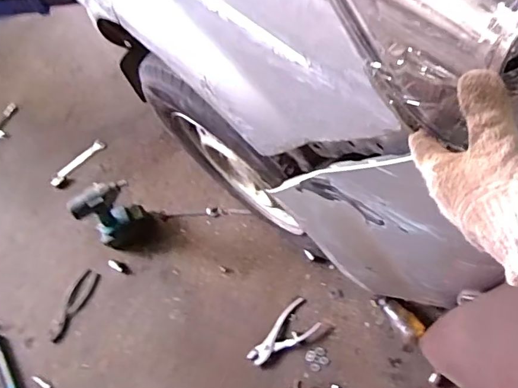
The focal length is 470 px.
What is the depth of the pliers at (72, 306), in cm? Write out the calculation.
Edge pixels: (94, 271), (51, 342)
Actual span parallel to the image plane ≈ 23.7 cm
Span in pixels = √((94 − 51)² + (342 − 271)²) = 83 px
Depth = focal length × actual span / span in pixels = 470 × 23.7 / 83 = 134.2 cm
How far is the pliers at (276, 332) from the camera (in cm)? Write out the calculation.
Edge pixels: (247, 359), (306, 300)
Actual span parallel to the image plane ≈ 22.6 cm
Span in pixels = √((306 − 247)² + (359 − 300)²) = 83 px
Depth = focal length × actual span / span in pixels = 470 × 22.6 / 83 = 128.0 cm
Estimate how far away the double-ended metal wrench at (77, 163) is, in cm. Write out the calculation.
Edge pixels: (52, 186), (100, 141)
Actual span parallel to the image plane ≈ 21.8 cm
Span in pixels = √((100 − 52)² + (186 − 141)²) = 66 px
Depth = focal length × actual span / span in pixels = 470 × 21.8 / 66 = 155.2 cm
